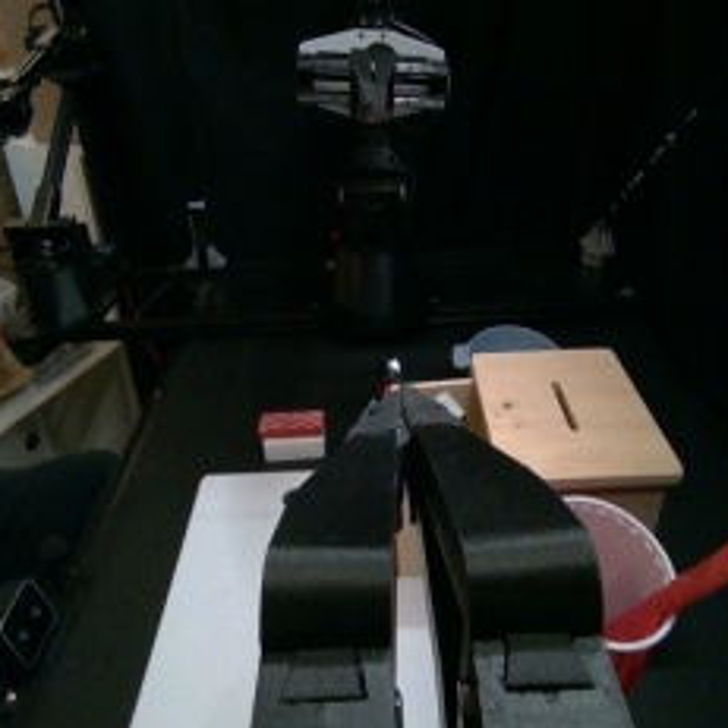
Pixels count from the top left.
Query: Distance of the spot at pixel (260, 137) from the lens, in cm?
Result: About 84.4 centimetres
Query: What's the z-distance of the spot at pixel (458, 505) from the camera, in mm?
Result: About 84 millimetres
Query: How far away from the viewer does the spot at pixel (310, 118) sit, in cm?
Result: About 83.3 centimetres
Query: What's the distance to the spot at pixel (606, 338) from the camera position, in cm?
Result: About 72.4 centimetres
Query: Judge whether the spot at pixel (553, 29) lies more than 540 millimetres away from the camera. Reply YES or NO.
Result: YES
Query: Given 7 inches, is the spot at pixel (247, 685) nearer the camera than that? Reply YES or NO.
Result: NO
